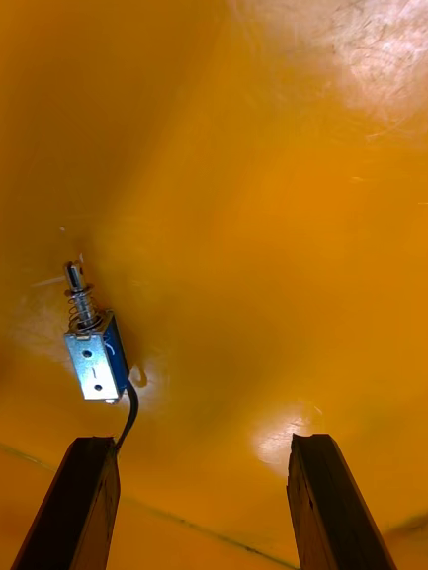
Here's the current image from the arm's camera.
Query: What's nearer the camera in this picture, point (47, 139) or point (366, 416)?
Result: point (47, 139)
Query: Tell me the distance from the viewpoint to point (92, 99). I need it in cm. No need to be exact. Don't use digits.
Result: ten centimetres
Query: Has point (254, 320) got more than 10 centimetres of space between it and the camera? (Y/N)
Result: Y
